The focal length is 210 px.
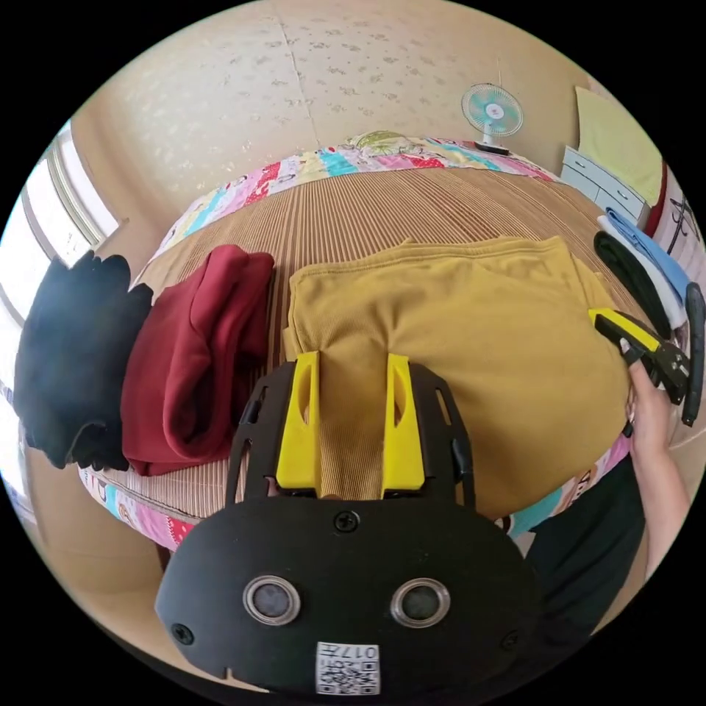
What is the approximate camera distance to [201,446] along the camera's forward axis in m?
0.128

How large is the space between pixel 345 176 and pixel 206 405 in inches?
28.90

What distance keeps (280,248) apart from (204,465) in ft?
1.206

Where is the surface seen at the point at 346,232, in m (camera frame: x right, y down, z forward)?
(-0.016, -0.228, 0.335)

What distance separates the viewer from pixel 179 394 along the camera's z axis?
123 millimetres

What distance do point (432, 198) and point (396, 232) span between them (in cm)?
20.2

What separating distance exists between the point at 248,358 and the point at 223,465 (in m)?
0.119

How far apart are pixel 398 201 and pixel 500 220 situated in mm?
227

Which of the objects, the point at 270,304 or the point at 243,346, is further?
the point at 270,304

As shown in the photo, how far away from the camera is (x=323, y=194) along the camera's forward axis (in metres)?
0.452

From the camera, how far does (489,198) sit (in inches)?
14.33

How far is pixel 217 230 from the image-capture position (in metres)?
0.491

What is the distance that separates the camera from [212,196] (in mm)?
814

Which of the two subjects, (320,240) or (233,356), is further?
(320,240)

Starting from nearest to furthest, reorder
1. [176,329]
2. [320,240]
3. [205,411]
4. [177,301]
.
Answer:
[205,411] < [176,329] < [177,301] < [320,240]

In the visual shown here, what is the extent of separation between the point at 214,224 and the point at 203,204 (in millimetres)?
613

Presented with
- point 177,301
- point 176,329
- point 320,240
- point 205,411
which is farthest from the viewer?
point 320,240

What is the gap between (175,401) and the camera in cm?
12.0

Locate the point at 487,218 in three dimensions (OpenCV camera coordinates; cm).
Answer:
(27.3, -29.0, 31.8)

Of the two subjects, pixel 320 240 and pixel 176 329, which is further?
pixel 320 240

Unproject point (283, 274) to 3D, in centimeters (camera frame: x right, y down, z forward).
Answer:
(-11.2, -13.3, 30.1)

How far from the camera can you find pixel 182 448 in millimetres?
116

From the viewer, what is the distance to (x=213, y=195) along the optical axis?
83.4cm
